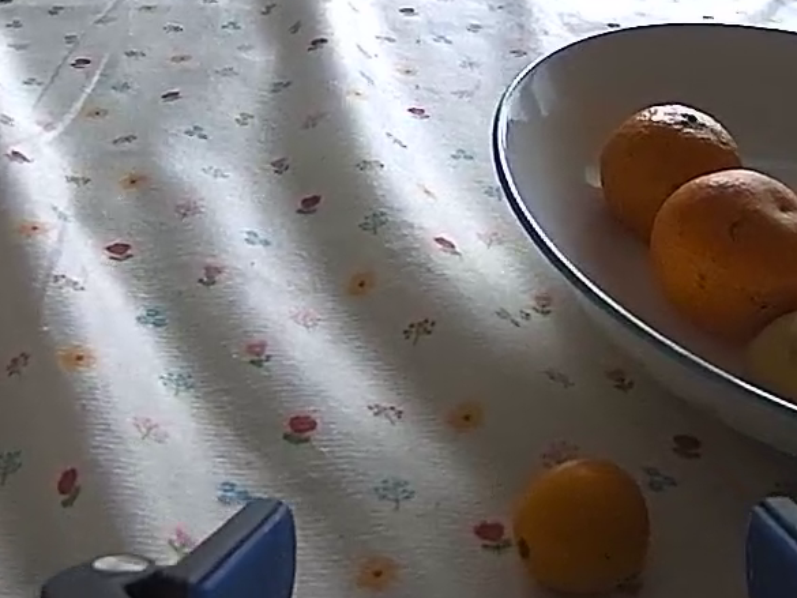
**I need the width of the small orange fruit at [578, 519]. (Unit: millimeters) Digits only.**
25

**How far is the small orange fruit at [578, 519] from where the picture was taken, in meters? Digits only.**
0.180

